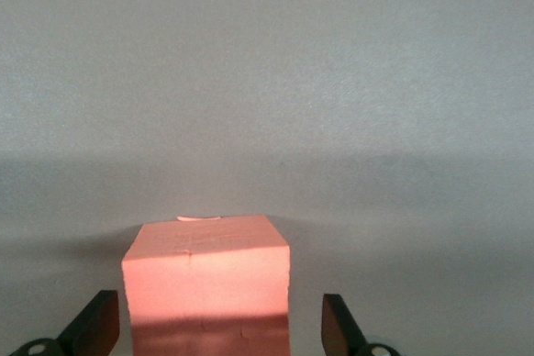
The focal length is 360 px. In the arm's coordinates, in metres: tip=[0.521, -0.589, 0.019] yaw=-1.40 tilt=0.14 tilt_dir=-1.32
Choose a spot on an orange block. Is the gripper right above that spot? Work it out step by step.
Orange block: pixel (208, 300)
Going straight down, the gripper lands at: (221, 314)
Gap right in the picture: about -0.007 m
Gap up in the picture: about 0.024 m
Picture right, in the arm's axes = (cos(yaw), sin(yaw)) = (cos(-1.40), sin(-1.40)) = (0.170, -0.985)
Picture up, in the arm's axes = (-sin(yaw), cos(yaw)) = (0.985, 0.170)
Move = gap right * picture right + gap up * picture up = -0.007 * (0.170, -0.985) + 0.024 * (0.985, 0.170) = (0.022, 0.011) m
Target = tip + move = (0.521, -0.589) + (0.022, 0.011) = (0.543, -0.578) m
Length of the move = sqrt(0.022^2 + 0.011^2) = 0.025 m
Lined up (within 0.02 m)? 0.025 >= 0.02, so no
